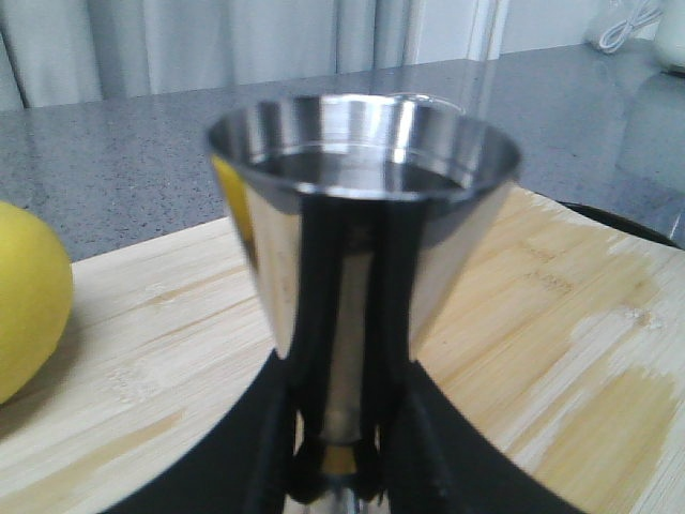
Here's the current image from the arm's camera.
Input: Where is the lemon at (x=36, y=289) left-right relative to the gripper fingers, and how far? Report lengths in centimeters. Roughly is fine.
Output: 9cm to the left
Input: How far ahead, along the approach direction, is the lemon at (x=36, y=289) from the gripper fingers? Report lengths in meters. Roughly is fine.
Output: approx. 0.05m
